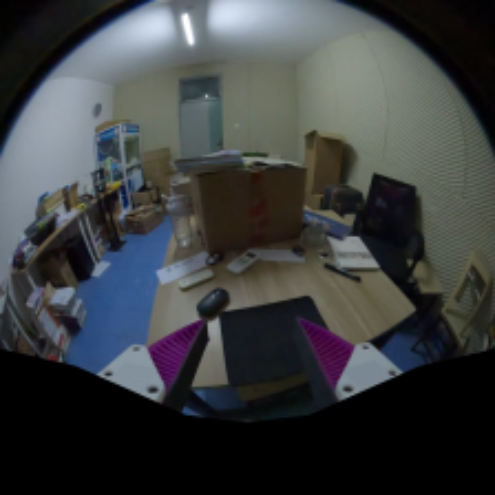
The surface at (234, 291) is 0.0cm above the table.
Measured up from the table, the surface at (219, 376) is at 0.0cm.
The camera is 40.8cm above the table.
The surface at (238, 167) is 31.2cm above the table.
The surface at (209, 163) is 33.5cm above the table.
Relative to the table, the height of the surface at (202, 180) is 28.6cm.
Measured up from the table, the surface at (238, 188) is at 24.3cm.
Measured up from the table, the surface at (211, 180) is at 28.1cm.
